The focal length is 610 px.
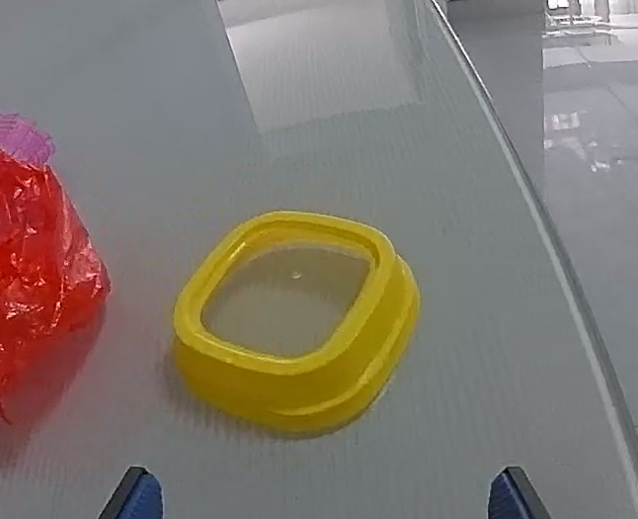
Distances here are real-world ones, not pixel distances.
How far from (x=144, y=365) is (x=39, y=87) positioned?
1.099ft

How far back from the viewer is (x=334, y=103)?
0.294 metres

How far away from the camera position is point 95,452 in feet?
0.577

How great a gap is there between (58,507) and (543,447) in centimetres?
14.4

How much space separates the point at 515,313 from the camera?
0.589 ft

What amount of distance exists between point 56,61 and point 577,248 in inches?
42.53

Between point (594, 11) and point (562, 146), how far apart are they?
99.4 cm

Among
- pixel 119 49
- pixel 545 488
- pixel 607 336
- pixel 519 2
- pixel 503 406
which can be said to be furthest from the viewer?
pixel 519 2

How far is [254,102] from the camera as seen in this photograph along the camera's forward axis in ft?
1.029

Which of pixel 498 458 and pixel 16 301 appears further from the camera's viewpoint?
pixel 16 301

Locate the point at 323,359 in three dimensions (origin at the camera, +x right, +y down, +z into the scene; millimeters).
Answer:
(1, 26, 157)

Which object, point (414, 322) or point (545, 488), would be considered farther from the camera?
point (414, 322)

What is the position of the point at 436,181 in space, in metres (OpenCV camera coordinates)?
(0.045, -0.031, 0.233)

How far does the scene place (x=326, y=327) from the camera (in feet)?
0.629

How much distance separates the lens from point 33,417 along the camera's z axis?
7.54 inches

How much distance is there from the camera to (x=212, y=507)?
0.154 meters

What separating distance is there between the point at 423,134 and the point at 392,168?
0.027m

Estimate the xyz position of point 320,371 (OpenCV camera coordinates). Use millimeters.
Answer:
(0, 29, 157)

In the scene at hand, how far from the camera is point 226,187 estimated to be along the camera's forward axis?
262 mm

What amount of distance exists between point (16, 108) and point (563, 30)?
2.022 meters

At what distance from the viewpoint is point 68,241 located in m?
0.193

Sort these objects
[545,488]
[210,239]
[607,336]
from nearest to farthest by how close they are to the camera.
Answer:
[545,488], [210,239], [607,336]

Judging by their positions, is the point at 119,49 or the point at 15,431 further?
the point at 119,49
